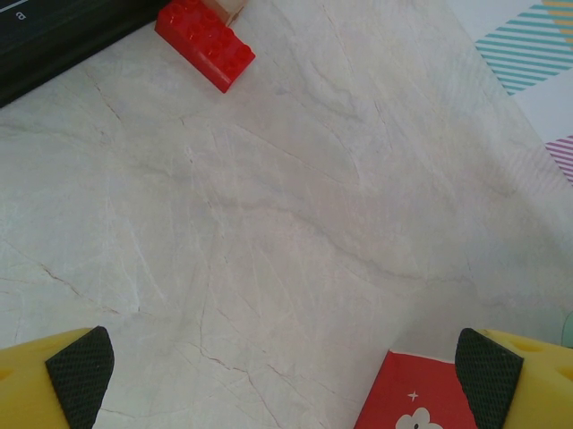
**Find the depth of the red brick seen at (207, 43). No need to be exact.**
24 centimeters

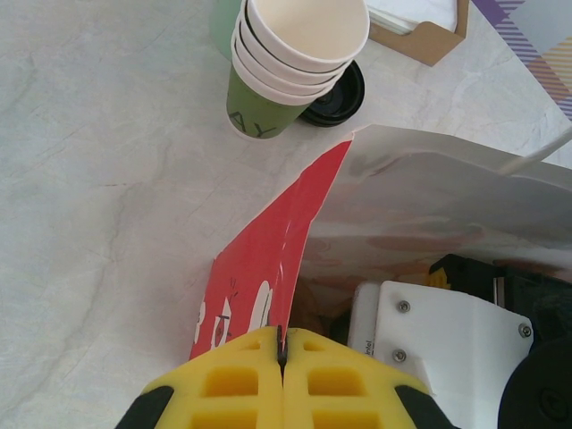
**Find the depth of the point at (230, 164). No need to be exact.**
36 centimeters

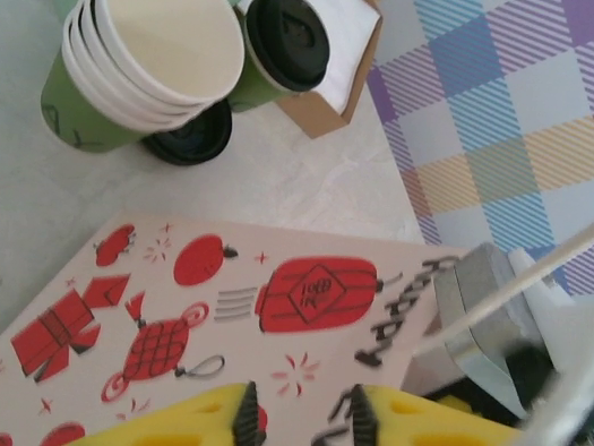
**Find the depth of the point at (435, 206). No need to be exact.**
76 centimeters

